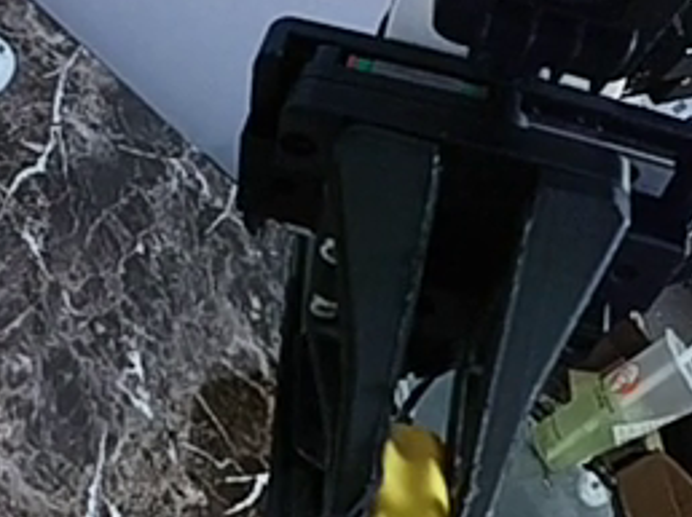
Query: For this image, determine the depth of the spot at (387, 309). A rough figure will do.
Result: Approximately 0.16 meters
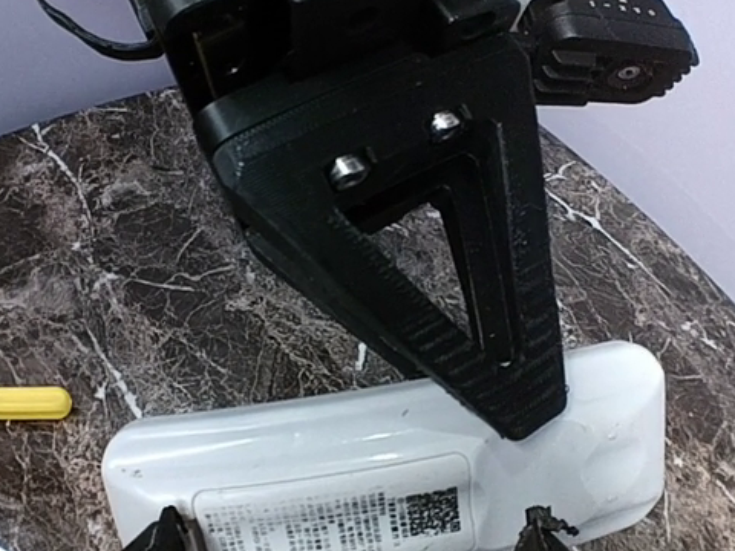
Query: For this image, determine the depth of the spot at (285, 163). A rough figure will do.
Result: Approximately 0.09 meters
